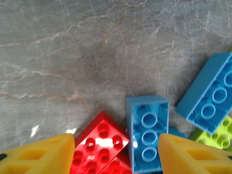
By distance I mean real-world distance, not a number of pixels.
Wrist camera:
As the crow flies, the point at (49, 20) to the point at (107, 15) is 4.6 centimeters.
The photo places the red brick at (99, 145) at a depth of 11.8 centimeters.
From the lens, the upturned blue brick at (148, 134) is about 12.2 centimeters away.
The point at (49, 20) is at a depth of 11.3 centimeters.
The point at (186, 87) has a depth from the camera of 13.7 centimeters.
